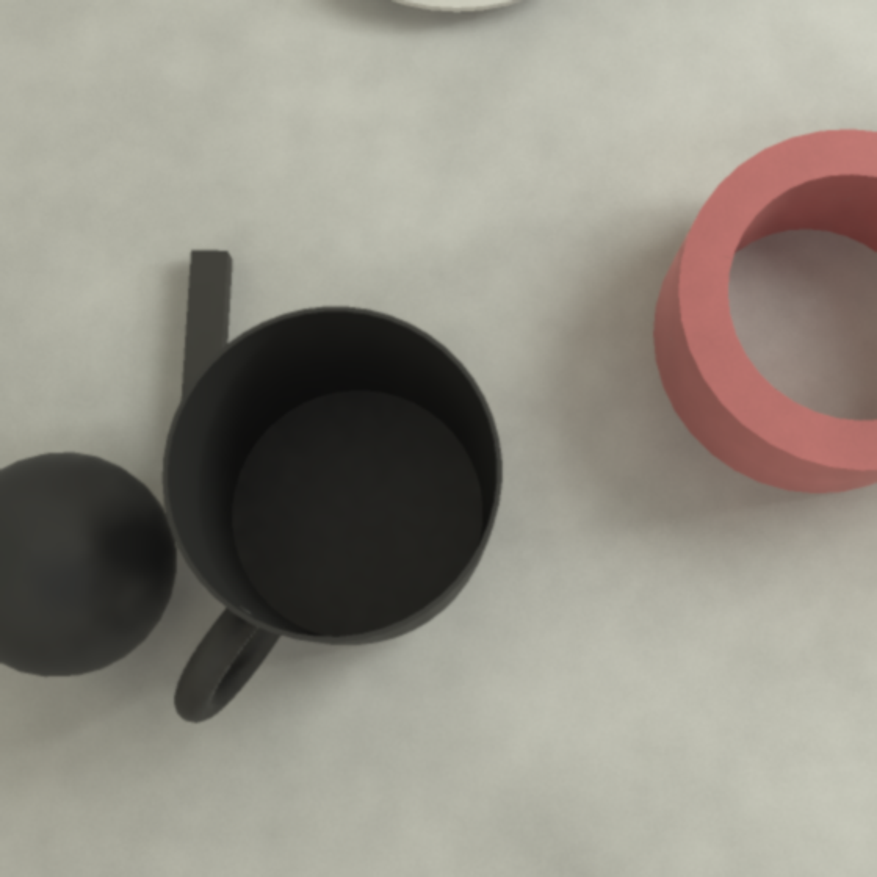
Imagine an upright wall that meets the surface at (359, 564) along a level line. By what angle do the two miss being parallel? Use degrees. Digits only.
90
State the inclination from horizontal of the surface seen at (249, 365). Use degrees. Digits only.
90
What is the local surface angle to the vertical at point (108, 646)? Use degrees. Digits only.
22
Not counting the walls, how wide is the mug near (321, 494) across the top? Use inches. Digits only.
3.3
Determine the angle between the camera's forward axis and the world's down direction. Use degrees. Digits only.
11
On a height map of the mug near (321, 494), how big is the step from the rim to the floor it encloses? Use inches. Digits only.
3.5
